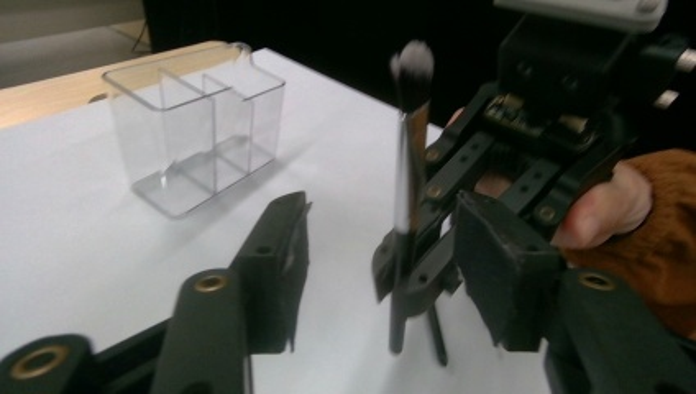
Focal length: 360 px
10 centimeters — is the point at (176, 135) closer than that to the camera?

No

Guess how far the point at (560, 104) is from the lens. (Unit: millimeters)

Close to 148 millimeters.

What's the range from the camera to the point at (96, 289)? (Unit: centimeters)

Approximately 23 centimeters.

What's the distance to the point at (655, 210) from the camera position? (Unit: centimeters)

About 22 centimeters from the camera.

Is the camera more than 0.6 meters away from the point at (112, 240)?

No

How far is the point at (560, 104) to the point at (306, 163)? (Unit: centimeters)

That's roughly 27 centimeters.

